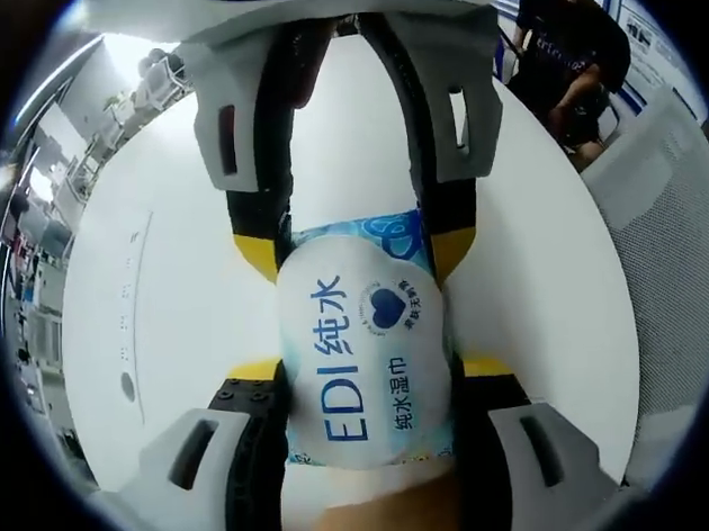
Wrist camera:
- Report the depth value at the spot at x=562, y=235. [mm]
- 156 millimeters
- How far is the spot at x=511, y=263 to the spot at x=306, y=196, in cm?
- 18.2 centimeters
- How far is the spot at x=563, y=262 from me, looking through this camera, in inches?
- 5.8 inches
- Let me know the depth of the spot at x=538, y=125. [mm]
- 203 millimeters
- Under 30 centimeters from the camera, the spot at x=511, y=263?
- Yep
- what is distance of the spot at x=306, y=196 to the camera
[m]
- 0.203 meters
